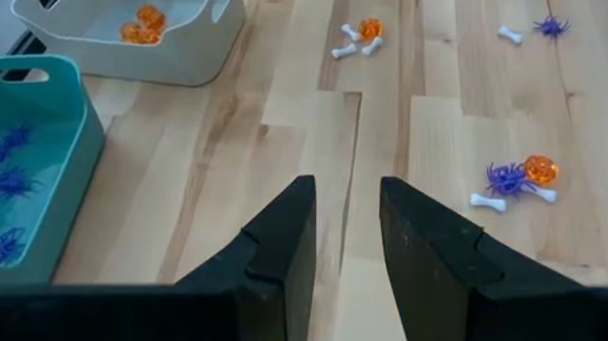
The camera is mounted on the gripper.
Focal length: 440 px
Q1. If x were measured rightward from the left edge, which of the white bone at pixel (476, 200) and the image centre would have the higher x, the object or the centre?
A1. The object.

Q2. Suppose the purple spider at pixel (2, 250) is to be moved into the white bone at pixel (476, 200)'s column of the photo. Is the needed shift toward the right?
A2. Yes.

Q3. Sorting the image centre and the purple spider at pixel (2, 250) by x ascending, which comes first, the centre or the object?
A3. The object.

